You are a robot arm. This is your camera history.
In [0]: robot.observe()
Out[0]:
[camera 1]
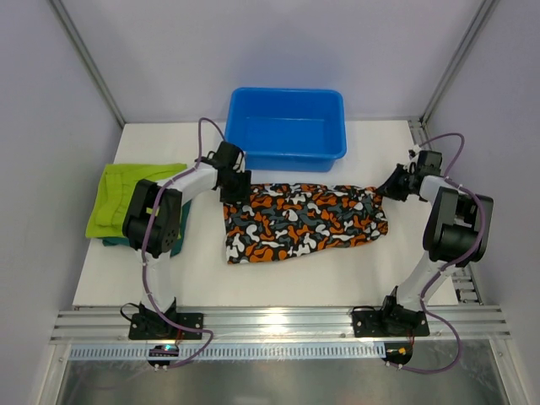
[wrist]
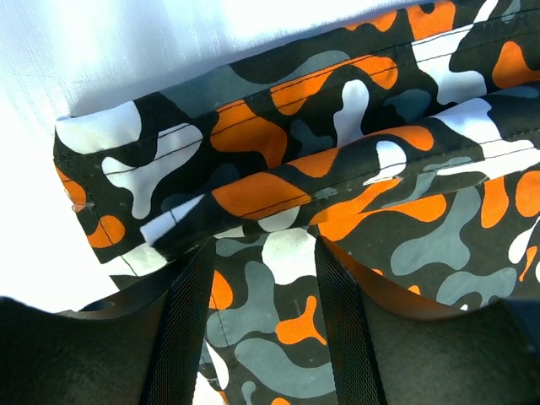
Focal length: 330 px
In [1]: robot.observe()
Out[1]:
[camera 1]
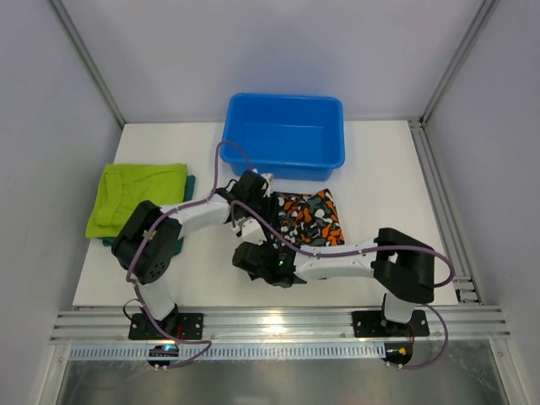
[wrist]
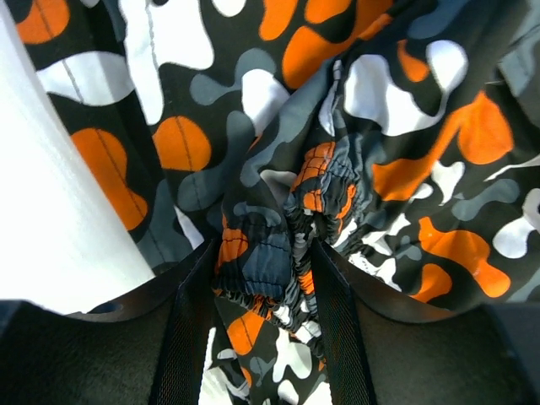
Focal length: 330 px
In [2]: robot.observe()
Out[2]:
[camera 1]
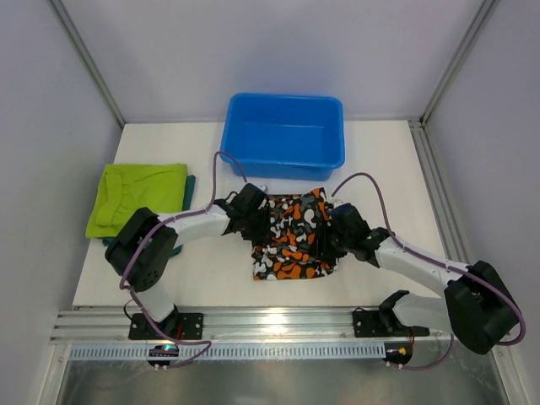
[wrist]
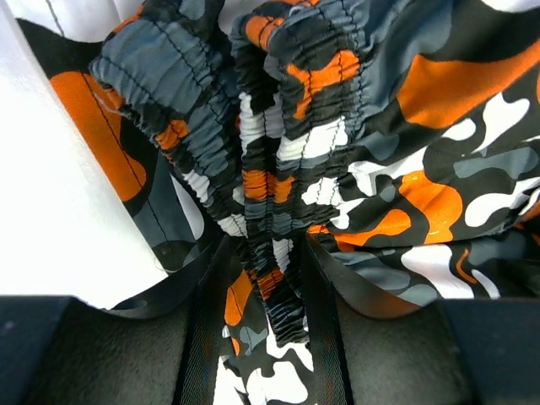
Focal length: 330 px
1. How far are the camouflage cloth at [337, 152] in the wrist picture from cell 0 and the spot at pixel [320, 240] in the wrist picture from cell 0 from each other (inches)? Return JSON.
{"value_in": 1.6}
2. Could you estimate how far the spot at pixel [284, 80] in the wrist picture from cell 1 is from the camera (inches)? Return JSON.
{"value_in": 5.7}
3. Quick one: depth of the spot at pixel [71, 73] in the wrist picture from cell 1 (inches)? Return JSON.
{"value_in": 4.4}
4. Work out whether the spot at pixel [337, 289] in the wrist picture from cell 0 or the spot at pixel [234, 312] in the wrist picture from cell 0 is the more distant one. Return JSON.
{"value": "spot at pixel [234, 312] in the wrist picture from cell 0"}
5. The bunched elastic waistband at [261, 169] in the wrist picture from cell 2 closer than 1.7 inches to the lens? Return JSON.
{"value": false}
